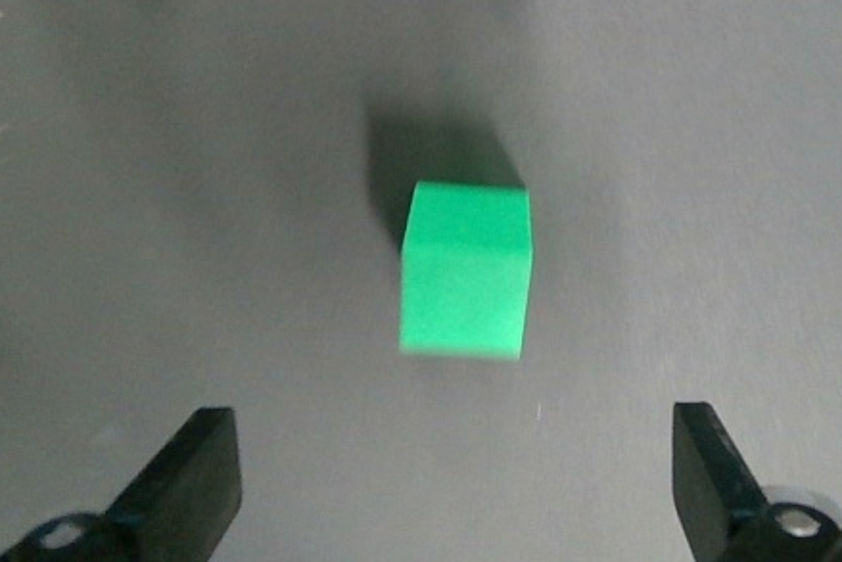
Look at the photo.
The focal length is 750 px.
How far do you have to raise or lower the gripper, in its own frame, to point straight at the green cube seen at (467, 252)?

Up by 1.5 in

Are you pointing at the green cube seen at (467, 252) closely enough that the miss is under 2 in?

Yes

